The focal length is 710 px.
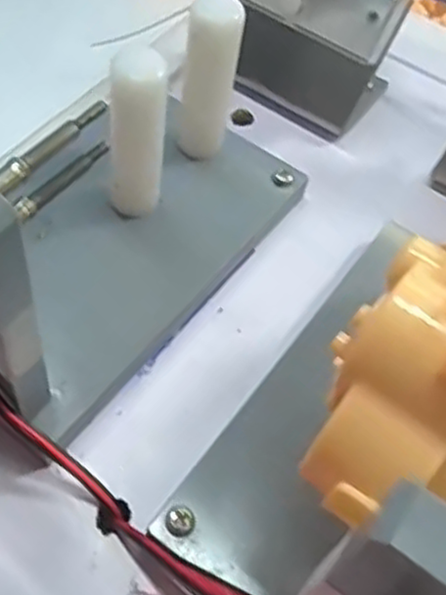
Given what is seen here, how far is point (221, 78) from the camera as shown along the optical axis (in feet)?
0.67

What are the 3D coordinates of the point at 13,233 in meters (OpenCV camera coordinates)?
(-0.036, -0.011, 0.119)

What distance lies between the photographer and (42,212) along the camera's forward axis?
207mm

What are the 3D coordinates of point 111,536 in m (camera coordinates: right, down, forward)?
(-0.027, 0.057, 0.171)

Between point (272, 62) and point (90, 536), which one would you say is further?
point (272, 62)

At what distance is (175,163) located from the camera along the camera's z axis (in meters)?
0.22

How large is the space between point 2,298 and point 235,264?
3.89 inches

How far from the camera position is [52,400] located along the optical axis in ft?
0.57

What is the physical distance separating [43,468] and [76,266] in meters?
0.06

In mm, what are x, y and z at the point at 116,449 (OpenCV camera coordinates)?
(-28, 39, 184)

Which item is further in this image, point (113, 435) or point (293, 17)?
point (293, 17)

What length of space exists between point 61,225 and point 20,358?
6.8 cm

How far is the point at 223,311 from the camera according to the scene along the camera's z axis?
20.9 cm

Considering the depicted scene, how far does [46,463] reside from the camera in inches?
6.98

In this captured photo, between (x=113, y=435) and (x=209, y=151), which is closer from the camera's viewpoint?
(x=113, y=435)

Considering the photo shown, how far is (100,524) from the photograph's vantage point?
0.17m

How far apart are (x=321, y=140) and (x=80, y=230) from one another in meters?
0.10

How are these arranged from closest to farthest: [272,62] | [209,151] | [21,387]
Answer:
[21,387]
[209,151]
[272,62]

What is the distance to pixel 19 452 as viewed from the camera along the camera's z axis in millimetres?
178

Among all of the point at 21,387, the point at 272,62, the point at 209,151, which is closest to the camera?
the point at 21,387

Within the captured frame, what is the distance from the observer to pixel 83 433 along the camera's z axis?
0.601ft

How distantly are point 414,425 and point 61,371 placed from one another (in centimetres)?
9.2
